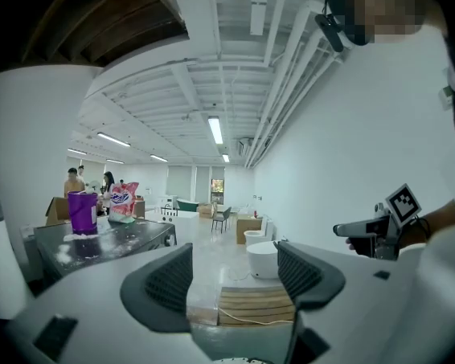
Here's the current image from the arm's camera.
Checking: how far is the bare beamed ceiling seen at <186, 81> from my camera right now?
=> Somewhere near 51.3 inches.
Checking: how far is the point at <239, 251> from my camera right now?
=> Somewhere near 94.0 inches.
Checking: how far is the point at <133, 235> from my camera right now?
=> Somewhere near 17.3 inches.
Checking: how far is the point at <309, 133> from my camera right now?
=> Somewhere near 49.7 inches.
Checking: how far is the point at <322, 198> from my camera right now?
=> Somewhere near 40.5 inches.
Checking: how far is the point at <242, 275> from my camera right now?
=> Somewhere near 62.8 inches.
